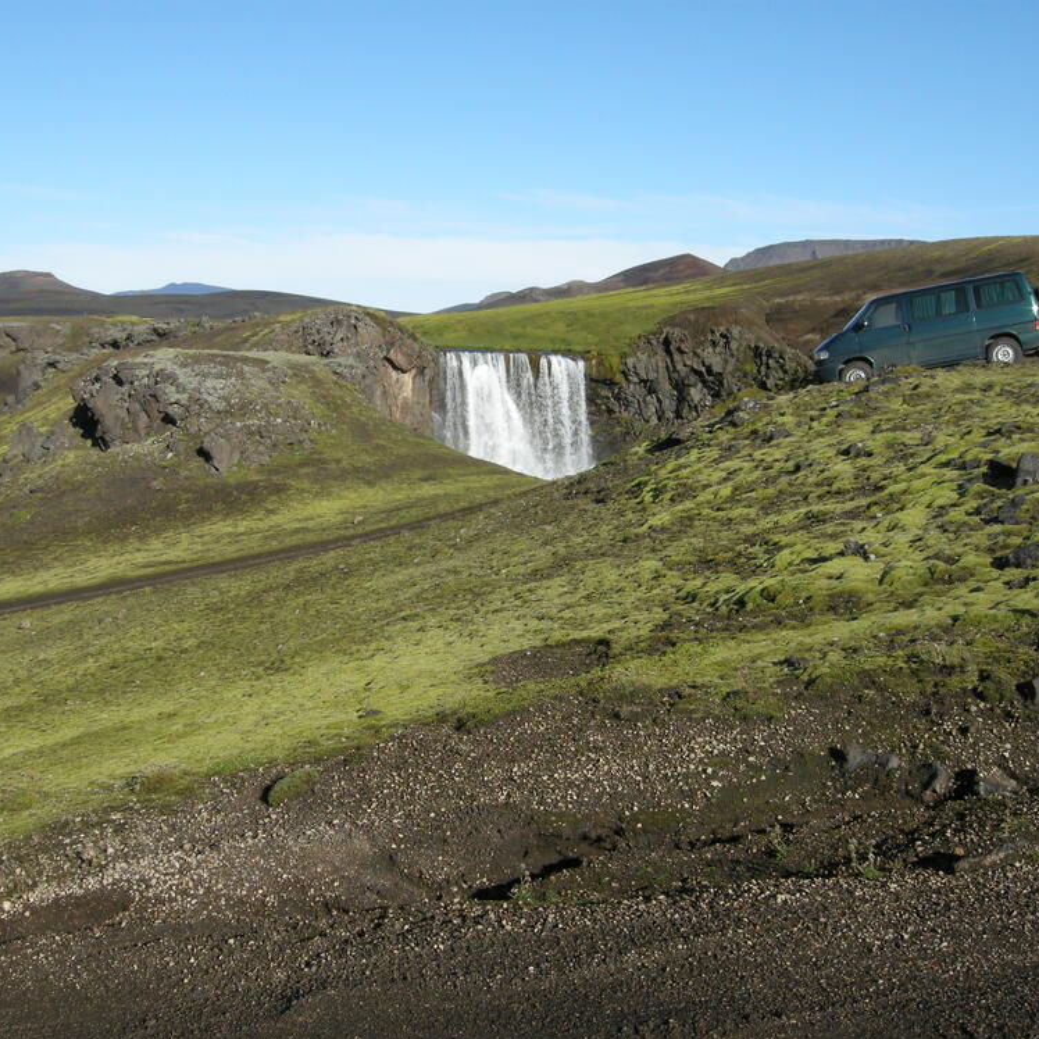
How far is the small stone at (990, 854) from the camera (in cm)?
440.0
